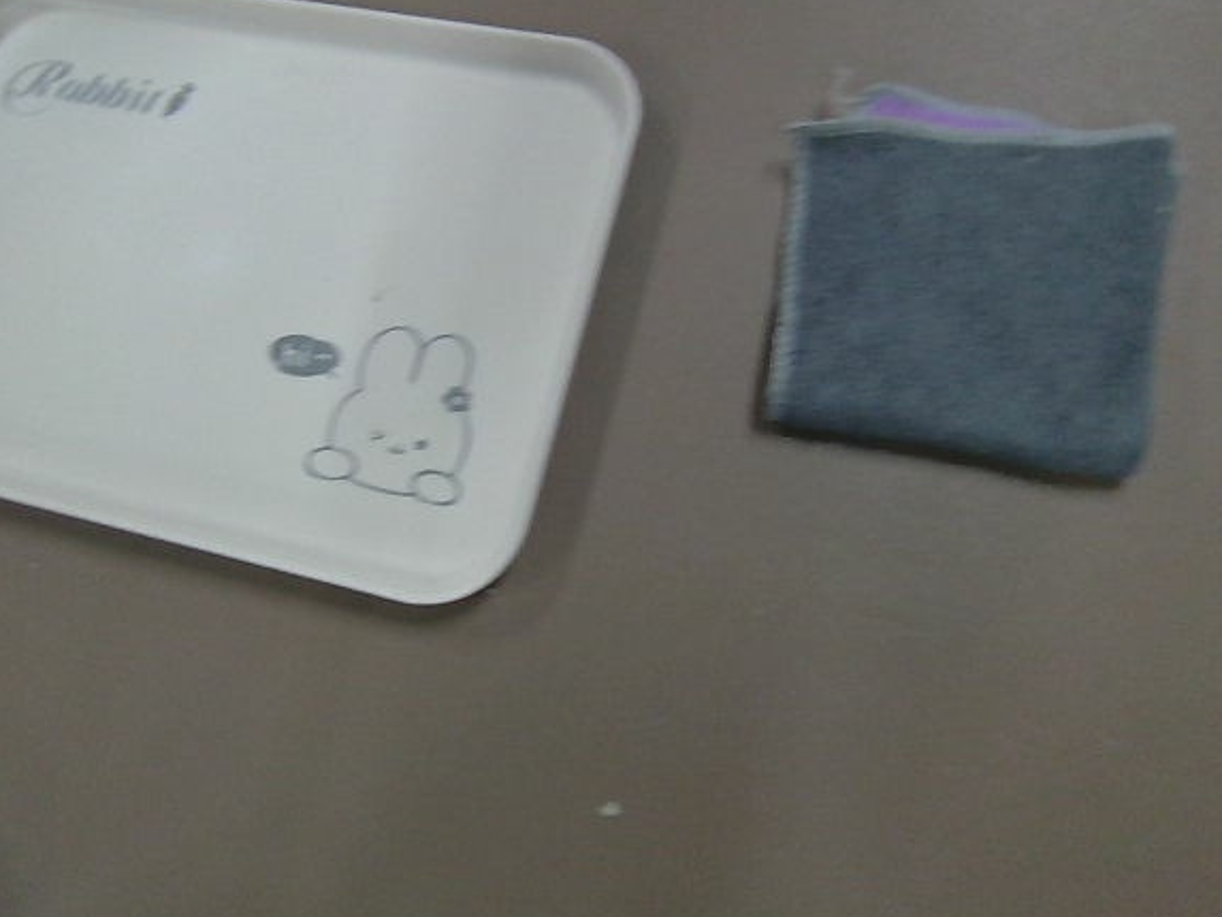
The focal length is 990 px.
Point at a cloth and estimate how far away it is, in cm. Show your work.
Position in the image: (967, 303)
Edge pixels: (781, 258), (1157, 309)
Size in pixels = sqrt((1157 - 781)^2 + (309 - 258)^2) = 379 px
True size ≈ 12.3 cm
Distance = focal length * true size / size in pixels = 990 * 12.3 / 379 = 32.1 cm
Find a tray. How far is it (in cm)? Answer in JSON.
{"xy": [178, 218], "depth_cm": 39.9}
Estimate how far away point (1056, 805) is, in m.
0.304
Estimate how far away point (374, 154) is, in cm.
39.2
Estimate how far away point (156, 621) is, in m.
0.360
